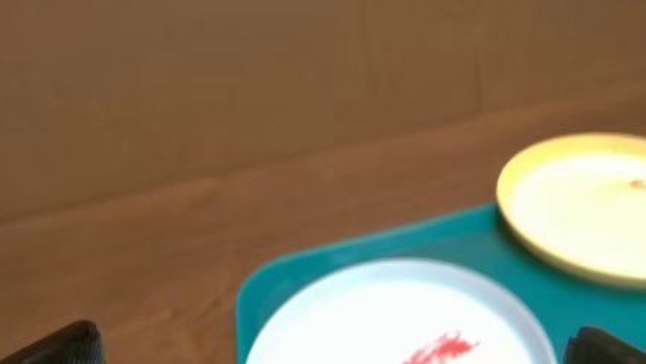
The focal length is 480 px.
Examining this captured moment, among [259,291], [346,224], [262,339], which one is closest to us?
[262,339]

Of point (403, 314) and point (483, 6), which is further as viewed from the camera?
point (483, 6)

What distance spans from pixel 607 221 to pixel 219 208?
0.39 meters

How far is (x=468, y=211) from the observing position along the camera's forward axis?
42.6 cm

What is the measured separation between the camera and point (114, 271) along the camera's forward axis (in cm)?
47.3

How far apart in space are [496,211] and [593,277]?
10.7 centimetres

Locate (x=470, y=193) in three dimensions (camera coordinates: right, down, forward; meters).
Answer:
(0.150, 0.012, 0.482)

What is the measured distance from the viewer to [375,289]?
0.36 meters

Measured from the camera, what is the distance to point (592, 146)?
0.45 metres

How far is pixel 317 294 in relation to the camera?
357 mm

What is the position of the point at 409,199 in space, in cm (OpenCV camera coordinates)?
(9.0, 1.8, 49.0)

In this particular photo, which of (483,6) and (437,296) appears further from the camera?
(483,6)

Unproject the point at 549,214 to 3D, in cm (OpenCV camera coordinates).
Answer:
(19.2, 2.7, 39.8)

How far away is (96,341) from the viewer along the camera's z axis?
0.311ft

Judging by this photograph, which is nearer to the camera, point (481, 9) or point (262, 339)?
point (262, 339)

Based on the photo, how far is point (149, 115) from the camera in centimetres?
59.5

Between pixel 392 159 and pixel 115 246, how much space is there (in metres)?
0.32

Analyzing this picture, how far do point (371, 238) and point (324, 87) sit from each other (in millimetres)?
261

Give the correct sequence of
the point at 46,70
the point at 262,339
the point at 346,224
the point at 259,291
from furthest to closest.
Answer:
1. the point at 46,70
2. the point at 346,224
3. the point at 259,291
4. the point at 262,339

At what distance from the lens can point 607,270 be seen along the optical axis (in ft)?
1.06

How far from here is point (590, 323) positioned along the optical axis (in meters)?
0.31

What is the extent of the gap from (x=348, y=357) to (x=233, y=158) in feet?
1.22

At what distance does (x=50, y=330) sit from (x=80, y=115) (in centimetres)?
27.5
